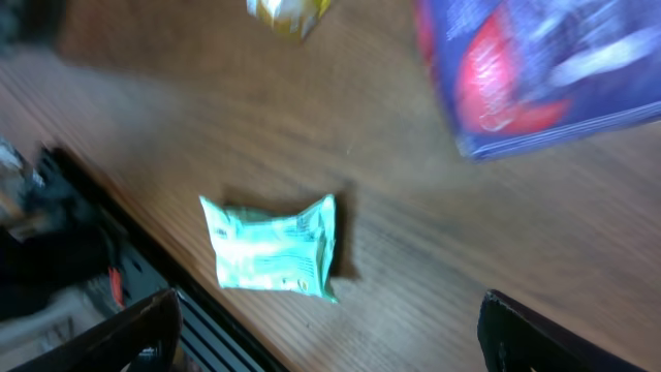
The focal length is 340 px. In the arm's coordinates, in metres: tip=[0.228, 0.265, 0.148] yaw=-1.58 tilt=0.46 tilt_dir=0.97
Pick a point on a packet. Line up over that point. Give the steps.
Packet: pixel (274, 249)
Going straight down, the gripper lands at: (415, 196)
Gap right in the picture ~ -0.106 m
Gap up in the picture ~ -0.048 m
Picture right, in the arm's axes = (cos(yaw), sin(yaw)) = (cos(-1.58), sin(-1.58)) = (-0.009, -1.000)
Picture up, in the arm's axes = (-sin(yaw), cos(yaw)) = (1.000, -0.009)
Move = gap right * picture right + gap up * picture up = -0.106 * (-0.009, -1.000) + (-0.048) * (1.000, -0.009) = (-0.047, 0.106) m
New position = tip + move = (0.228, 0.265) + (-0.047, 0.106) = (0.181, 0.371) m
Length of the move = sqrt((-0.047)**2 + 0.106**2) = 0.116 m
Lined up already (within 0.02 m)? 0.116 >= 0.02, so no
